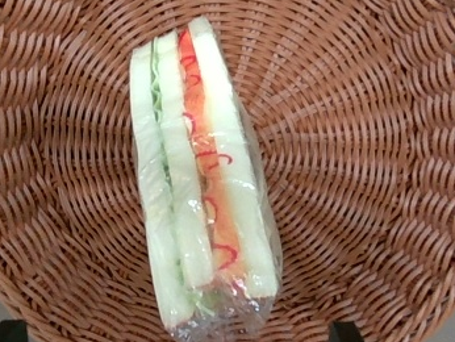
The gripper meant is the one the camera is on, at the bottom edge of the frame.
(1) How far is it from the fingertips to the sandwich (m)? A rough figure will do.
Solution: 0.07 metres
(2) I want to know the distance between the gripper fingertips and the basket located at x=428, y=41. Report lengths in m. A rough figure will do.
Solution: 0.19 metres
